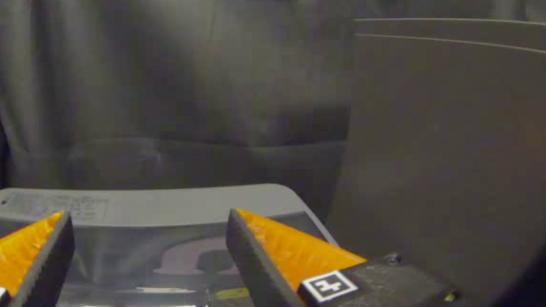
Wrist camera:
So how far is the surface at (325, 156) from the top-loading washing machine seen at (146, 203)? around 29.4 centimeters
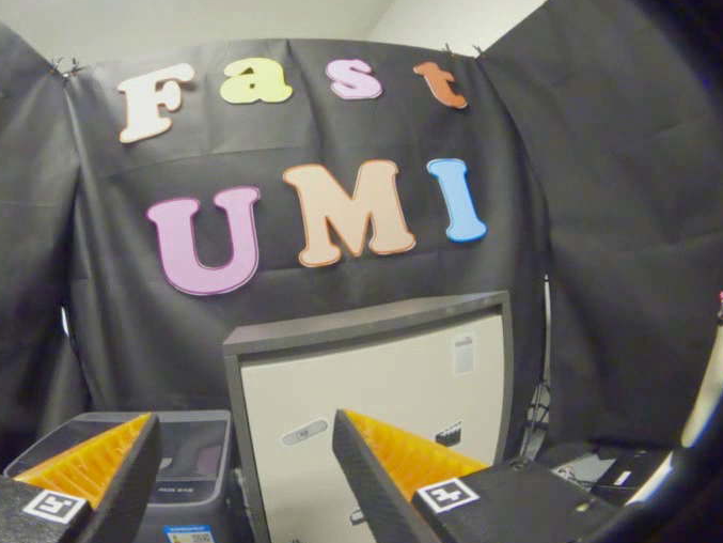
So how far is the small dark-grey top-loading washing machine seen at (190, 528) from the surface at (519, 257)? around 107.1 centimeters
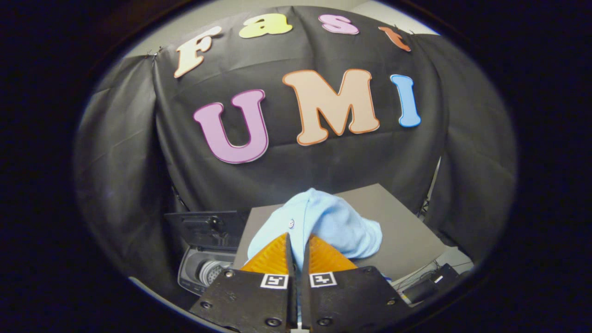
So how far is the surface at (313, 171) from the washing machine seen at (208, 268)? around 67.9 centimeters
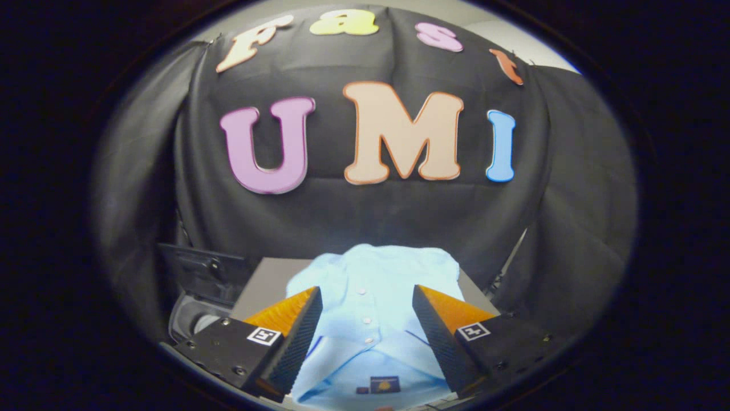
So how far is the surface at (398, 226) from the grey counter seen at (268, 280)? around 40.9 centimeters
